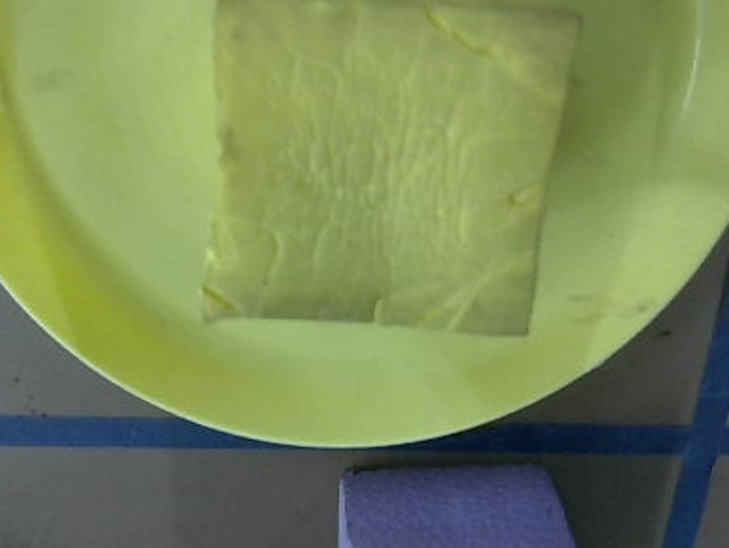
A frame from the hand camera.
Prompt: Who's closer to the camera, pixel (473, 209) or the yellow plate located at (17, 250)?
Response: Should be pixel (473, 209).

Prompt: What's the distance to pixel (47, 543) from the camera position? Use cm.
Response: Maybe 25.0 centimetres.

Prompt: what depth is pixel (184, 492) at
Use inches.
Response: Looks like 9.7 inches.

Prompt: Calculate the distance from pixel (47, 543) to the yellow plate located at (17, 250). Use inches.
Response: 3.9 inches

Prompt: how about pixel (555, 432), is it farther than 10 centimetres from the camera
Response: Yes.

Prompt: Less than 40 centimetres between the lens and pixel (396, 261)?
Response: Yes.

